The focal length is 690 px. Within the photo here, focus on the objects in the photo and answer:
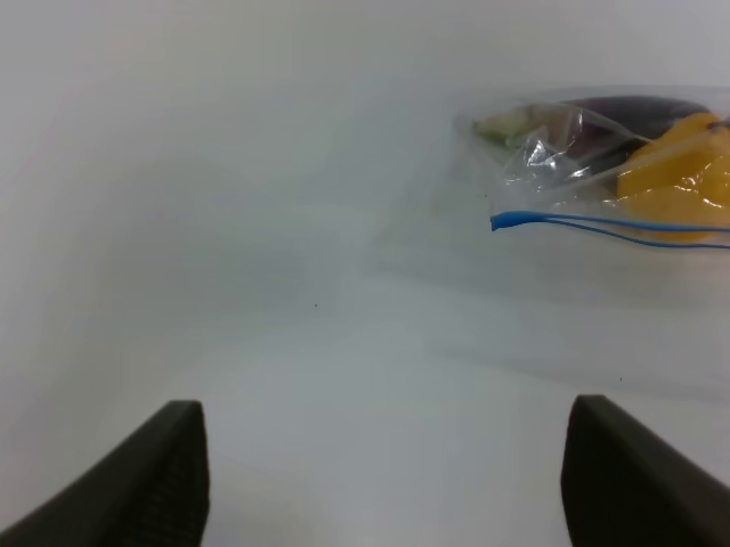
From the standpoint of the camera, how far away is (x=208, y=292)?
1.309ft

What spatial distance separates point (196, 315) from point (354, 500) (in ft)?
0.442

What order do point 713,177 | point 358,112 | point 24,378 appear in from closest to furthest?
point 24,378
point 713,177
point 358,112

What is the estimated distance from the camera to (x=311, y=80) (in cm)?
52.6

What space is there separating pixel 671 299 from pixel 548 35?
270mm

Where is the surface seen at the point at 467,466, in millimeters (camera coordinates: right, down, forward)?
(52, 99, 350)

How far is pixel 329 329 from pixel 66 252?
6.28 inches

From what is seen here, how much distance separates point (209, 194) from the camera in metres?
0.446

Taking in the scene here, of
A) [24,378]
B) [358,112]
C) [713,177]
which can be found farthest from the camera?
[358,112]

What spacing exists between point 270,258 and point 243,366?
76 mm

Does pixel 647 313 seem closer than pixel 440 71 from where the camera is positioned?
Yes

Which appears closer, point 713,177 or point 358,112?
point 713,177

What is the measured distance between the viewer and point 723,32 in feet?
2.051

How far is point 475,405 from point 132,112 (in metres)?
0.306

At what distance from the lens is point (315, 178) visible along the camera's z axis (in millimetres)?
464

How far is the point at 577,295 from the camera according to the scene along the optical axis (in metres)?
0.426

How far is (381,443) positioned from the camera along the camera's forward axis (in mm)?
353

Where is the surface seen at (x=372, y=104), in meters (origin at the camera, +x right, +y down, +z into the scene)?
(0.007, -0.123, 0.516)

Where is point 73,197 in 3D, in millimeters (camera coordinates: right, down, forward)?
(-179, -44, 432)

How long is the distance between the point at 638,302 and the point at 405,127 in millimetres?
200

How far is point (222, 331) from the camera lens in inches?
15.12

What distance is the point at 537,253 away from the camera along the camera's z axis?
444mm
